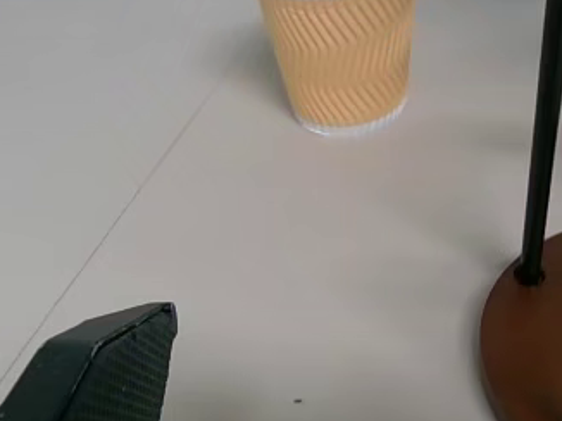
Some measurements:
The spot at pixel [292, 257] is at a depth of 0.249 m.
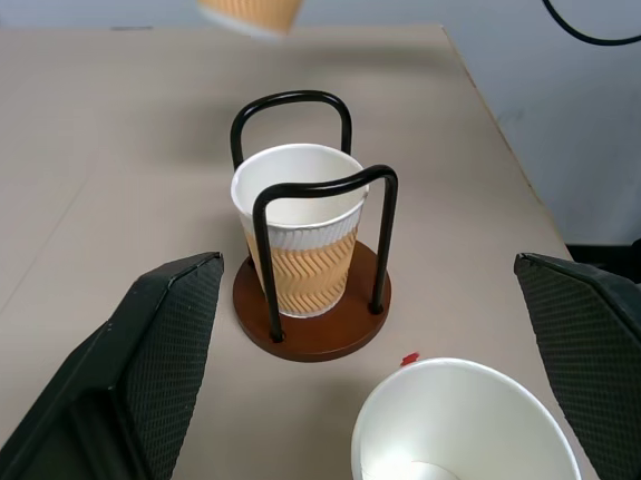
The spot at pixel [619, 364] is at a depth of 0.068 m.
